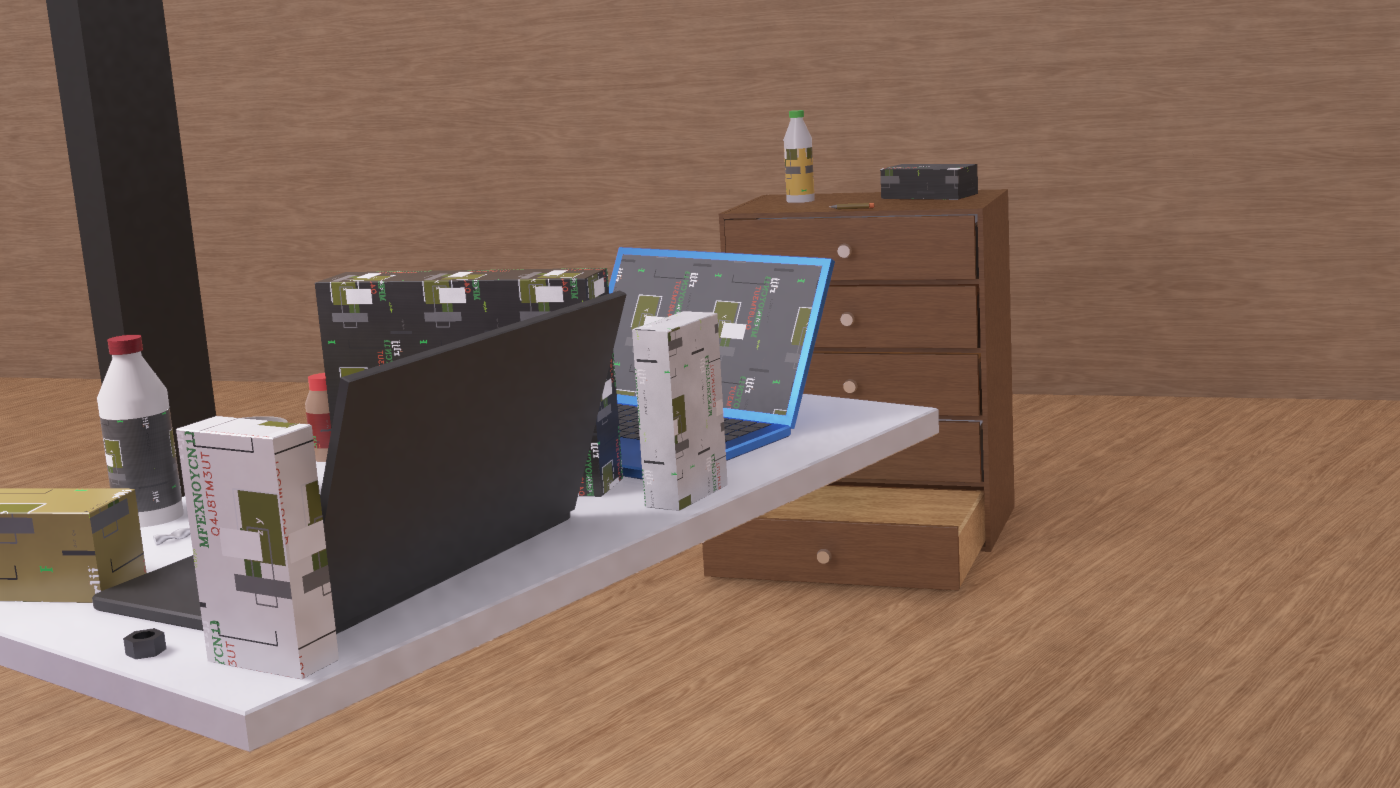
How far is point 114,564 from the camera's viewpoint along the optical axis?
54.87 inches

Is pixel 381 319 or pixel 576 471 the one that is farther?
pixel 381 319

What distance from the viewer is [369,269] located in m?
5.145

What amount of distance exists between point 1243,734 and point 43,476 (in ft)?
10.326

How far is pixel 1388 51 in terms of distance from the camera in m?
4.080

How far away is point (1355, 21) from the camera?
13.413 feet

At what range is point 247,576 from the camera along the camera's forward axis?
119.1 centimetres

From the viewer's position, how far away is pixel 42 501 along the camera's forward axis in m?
1.402

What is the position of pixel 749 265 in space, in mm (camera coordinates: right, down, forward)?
(55, -142, 1856)

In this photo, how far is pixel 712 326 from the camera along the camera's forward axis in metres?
1.558

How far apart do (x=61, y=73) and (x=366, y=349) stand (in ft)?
4.021

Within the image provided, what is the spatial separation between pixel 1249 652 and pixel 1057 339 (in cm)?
185.4

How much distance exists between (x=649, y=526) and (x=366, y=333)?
352 mm

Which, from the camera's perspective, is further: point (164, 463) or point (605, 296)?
point (164, 463)

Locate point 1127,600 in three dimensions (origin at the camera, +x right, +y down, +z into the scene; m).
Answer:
(0.763, 0.369, 3.005)

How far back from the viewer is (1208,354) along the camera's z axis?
14.389 feet

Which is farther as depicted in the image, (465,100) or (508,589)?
(465,100)

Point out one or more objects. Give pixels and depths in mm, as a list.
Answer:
- box [680,409]: 1519 mm
- nut [144,643]: 1246 mm
